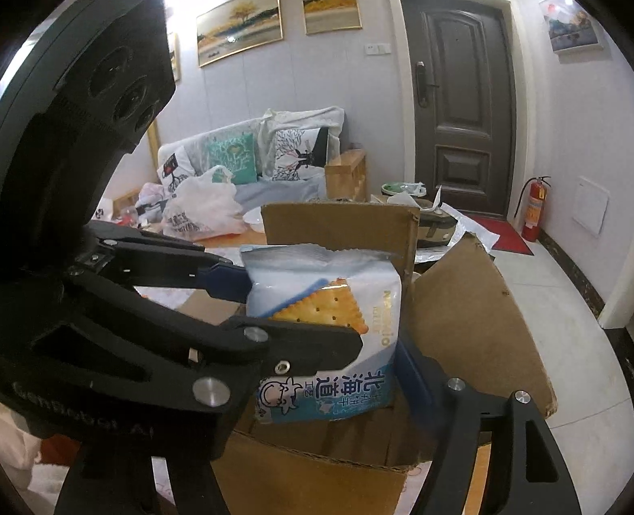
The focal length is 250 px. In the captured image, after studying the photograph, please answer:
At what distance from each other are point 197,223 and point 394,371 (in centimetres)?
58.0

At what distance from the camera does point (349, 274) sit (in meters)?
0.108

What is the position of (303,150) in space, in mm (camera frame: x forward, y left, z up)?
(1532, 90, 706)

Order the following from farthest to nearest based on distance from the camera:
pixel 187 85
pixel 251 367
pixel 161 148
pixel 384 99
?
pixel 161 148 → pixel 187 85 → pixel 384 99 → pixel 251 367

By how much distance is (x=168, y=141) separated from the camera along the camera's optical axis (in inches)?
76.49

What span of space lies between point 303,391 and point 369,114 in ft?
5.933

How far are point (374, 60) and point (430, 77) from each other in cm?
47.3

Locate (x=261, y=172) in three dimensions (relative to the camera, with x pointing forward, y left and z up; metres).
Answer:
(1.725, 0.408, 0.625)

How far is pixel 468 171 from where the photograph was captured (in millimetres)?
1697

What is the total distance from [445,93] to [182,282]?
212.8 centimetres

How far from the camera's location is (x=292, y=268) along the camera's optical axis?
0.113 meters

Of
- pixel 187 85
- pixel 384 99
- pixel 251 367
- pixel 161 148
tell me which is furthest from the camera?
pixel 161 148

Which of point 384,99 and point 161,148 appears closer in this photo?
point 384,99

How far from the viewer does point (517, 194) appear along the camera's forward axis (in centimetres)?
148.9

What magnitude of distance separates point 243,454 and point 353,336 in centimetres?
9.5

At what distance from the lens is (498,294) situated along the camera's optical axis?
114 millimetres

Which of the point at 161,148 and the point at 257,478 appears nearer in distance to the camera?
the point at 257,478

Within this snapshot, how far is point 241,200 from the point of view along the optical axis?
1.413 metres

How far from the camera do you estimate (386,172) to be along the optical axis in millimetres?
1701

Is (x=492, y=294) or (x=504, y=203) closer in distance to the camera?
(x=492, y=294)

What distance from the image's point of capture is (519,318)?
0.092 m

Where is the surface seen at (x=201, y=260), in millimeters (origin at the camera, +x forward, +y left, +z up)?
(112, 56, -1)

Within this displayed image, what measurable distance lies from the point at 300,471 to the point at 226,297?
0.100 m
